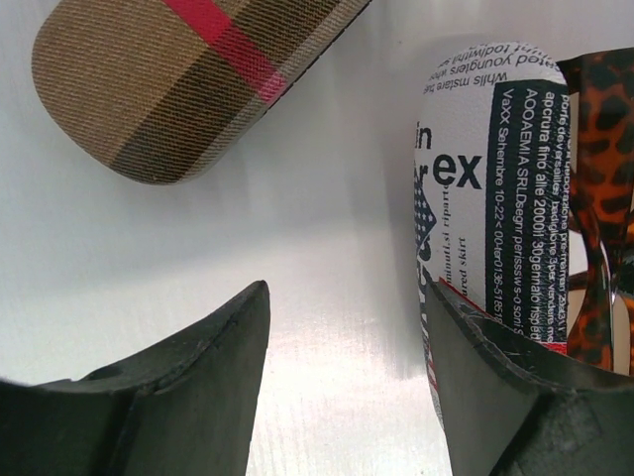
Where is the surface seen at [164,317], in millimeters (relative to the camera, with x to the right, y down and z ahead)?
(-60, 32, 175)

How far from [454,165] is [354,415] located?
0.440 feet

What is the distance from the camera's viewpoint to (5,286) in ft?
0.53

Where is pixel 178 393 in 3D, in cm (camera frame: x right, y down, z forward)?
(-2.2, 2.5, 7.1)

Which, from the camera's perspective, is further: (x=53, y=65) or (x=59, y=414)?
(x=53, y=65)

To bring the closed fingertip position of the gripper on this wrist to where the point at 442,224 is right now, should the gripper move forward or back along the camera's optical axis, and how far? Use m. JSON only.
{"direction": "back", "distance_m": 0.021}

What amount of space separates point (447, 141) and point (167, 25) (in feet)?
0.28

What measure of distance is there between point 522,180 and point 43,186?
0.16m

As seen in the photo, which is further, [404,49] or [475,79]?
[404,49]

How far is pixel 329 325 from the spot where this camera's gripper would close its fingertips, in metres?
0.05

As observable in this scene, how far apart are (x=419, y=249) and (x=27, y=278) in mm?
141

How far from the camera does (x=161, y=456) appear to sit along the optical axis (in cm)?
6.6

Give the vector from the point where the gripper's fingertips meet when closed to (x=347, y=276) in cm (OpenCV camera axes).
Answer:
(0.3, -0.2, 3.8)

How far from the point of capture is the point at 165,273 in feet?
0.56

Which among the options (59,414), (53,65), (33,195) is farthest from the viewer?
(33,195)

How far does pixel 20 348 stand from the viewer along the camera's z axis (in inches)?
6.57

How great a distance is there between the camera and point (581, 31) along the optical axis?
187 mm

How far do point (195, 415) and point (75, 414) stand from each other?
0.107 feet

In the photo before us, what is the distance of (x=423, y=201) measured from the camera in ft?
0.44

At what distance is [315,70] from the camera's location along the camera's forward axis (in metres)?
0.17

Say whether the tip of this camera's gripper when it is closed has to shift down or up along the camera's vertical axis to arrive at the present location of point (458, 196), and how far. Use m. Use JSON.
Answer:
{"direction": "up", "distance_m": 0.031}

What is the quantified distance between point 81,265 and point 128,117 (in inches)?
2.64

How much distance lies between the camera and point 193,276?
0.17 metres

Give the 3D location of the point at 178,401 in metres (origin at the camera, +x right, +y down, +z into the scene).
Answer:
(-0.022, 0.027, 0.071)

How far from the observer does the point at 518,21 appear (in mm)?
181

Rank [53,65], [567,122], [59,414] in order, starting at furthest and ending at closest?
[53,65] > [567,122] > [59,414]

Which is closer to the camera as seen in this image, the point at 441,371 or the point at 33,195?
the point at 441,371
